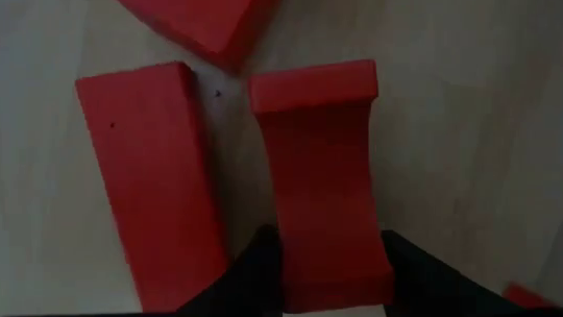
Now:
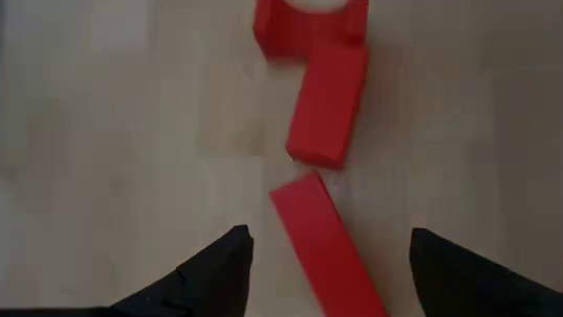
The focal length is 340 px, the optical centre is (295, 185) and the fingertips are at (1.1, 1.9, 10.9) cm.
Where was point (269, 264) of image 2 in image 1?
[70, 203]
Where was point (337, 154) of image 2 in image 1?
[222, 46]
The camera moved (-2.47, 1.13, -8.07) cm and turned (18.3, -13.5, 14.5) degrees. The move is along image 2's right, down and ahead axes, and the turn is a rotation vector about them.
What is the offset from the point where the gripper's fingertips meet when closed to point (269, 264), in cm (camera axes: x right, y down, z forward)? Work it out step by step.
Match in image 1: (70, 203)
Lens distortion: small
With the camera's turn undone = (70, 203) rotated by (-18.3, 13.5, -14.5) degrees = (181, 354)
Shift in y = 354 - 264 = 90 px
Pixels from centre = 354 - 185 = 169 px
Depth = (focal length * move down - pixels from centre * move ahead) / shift = (340 * 1.13 - 169 * (-8.07)) / 90 = (384.2 - (-1363.83)) / 90 = 1748.03 / 90 = 19.4 cm
Right of the camera = (x - centre x) * depth / focal length = (269 - 295) * 19.4 / 340 = -1.5 cm
Down from the camera = (y - centre y) * depth / focal length = (264 - 185) * 19.4 / 340 = 4.5 cm
Offset = (right, down, depth) - fingertips = (-1.5, 4.5, 19.4) - (1.1, 1.9, 10.9) = (-2.6, 2.6, 8.5) cm
If I closed now, would that point be between the fingertips? no
